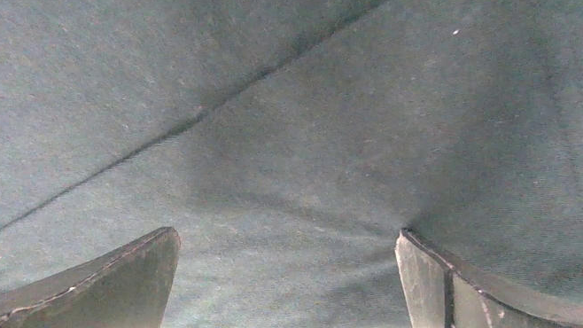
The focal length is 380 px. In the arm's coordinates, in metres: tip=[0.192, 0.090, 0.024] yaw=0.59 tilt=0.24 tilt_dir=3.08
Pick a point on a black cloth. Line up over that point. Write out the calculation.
Black cloth: at (145, 108)
Where the gripper would land: (292, 218)
Offset right in the picture ~ -0.050 m
Offset up in the picture ~ 0.048 m
Picture right, in the arm's axes = (cos(yaw), sin(yaw)) = (cos(0.59), sin(0.59)) = (0.831, 0.556)
Picture up, in the arm's axes = (-sin(yaw), cos(yaw)) = (-0.556, 0.831)
Move = offset right * picture right + offset up * picture up = -0.050 * (0.831, 0.556) + 0.048 * (-0.556, 0.831) = (-0.068, 0.012) m
Target = tip + move = (0.192, 0.090) + (-0.068, 0.012) = (0.124, 0.102) m
Length of the move = sqrt((-0.068)**2 + 0.012**2) = 0.069 m
Already lined up (within 0.02 m)? 0.069 >= 0.02, so no
